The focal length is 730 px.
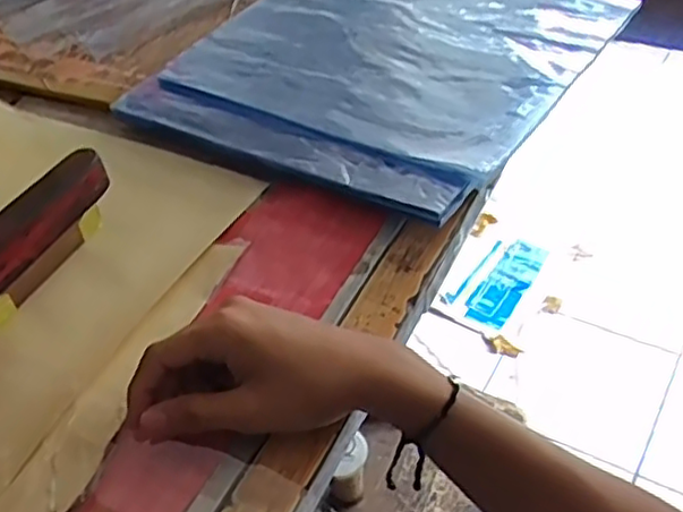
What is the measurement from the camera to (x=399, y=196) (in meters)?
0.496

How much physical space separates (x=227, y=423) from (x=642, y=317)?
129.0cm

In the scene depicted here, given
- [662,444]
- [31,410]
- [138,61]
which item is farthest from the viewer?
[662,444]

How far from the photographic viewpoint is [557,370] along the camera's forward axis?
4.722 feet

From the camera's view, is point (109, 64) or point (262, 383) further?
point (109, 64)

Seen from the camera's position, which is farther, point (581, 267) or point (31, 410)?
point (581, 267)

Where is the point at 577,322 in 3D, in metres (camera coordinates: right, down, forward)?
(0.465, 0.132, 1.494)

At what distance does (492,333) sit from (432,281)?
1047 mm

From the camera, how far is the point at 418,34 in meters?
0.637

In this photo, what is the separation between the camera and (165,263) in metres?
0.498

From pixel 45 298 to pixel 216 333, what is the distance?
176 millimetres

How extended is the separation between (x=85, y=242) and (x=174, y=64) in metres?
0.201

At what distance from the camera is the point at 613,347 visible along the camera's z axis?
4.829 feet

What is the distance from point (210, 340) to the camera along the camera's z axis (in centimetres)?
37.5

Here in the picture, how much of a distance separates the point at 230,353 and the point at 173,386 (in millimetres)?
51

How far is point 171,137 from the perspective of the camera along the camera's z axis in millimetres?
581

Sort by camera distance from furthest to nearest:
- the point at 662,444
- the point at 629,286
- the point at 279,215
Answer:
1. the point at 629,286
2. the point at 662,444
3. the point at 279,215

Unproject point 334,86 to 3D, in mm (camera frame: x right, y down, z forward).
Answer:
(-6, -134, 588)

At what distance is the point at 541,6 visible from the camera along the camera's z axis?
64.2cm

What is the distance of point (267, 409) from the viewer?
1.219 feet

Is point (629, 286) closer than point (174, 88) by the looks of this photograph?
No

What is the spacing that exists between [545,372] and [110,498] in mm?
1197

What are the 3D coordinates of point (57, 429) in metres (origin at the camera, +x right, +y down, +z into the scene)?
(-0.160, 0.098, 0.400)
